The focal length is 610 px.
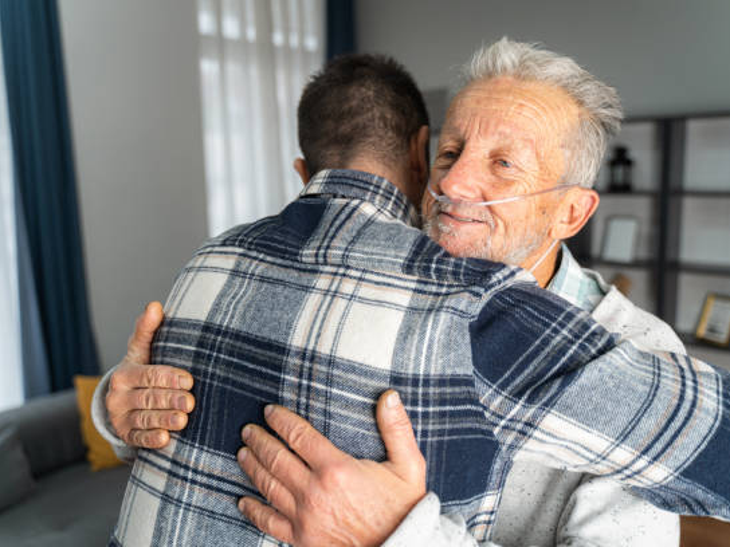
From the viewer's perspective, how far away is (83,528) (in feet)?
8.92

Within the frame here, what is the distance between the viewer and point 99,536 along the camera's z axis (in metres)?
2.68

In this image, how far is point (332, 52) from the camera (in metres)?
5.57

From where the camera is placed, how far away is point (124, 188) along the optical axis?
418 cm

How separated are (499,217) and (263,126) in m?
4.21

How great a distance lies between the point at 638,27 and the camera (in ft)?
14.7

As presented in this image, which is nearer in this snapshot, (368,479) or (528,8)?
(368,479)

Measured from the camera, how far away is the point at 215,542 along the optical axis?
0.82 meters

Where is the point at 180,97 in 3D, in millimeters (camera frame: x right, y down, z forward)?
(-1336, -1278, 4444)

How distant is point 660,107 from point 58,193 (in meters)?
4.13

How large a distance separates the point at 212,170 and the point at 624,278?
3.17 m

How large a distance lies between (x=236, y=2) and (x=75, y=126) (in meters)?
1.68

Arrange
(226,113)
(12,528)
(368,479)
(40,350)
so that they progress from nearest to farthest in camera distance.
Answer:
(368,479) → (12,528) → (40,350) → (226,113)

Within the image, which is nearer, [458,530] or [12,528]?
[458,530]

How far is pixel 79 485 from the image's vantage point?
3.10 meters

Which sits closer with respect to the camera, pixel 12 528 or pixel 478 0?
pixel 12 528

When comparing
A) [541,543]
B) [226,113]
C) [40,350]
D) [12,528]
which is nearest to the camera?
[541,543]

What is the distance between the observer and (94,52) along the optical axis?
3.95 m

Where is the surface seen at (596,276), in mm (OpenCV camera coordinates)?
(471, 7, 1247)

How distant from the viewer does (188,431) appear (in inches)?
34.7

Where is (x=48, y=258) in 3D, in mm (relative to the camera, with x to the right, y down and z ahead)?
(-1928, -94, 3747)

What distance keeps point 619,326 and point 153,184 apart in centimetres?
385

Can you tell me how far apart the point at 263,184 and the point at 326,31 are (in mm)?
1582
